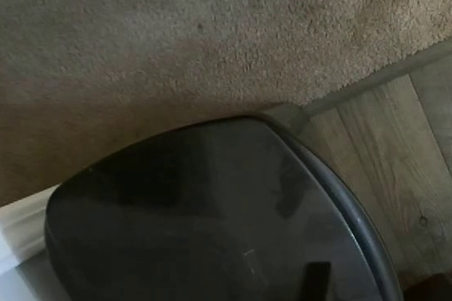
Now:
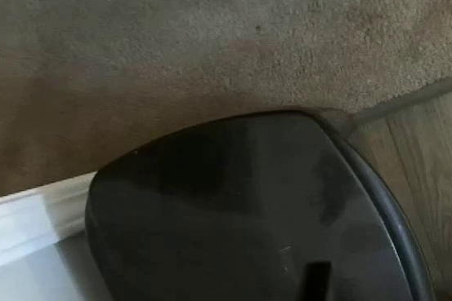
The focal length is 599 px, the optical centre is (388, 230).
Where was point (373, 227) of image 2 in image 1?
[333, 222]
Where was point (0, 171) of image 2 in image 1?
out of view
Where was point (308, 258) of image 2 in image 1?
[273, 258]
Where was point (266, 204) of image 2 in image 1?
[226, 209]
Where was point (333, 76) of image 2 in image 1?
[279, 70]
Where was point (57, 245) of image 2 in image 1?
[18, 268]
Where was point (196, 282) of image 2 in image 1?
[164, 291]
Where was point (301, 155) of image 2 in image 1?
[256, 158]
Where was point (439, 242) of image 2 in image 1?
[400, 225]
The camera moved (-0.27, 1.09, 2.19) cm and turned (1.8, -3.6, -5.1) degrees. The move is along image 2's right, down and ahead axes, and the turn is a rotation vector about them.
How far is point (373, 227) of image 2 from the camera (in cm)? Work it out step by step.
In image 1: (333, 222)
Lens distortion: small
Corrected for the turn = (333, 222) rotated by (-1.8, 3.6, 5.1) degrees = (371, 238)
Disparity in y = 238 − 227 = 11 px
Pixels from centre = 238 − 230 = 8 px
Depth = (focal length × move down − pixels from centre × move ahead) / disparity = (599 × 1.09 − 8 × 2.19) / 11 = (652.91 − 17.52) / 11 = 635.39 / 11 = 57.8 cm
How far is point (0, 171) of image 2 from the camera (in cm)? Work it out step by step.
In image 1: out of view, so can't triangulate
Depth ≈ 120.4 cm
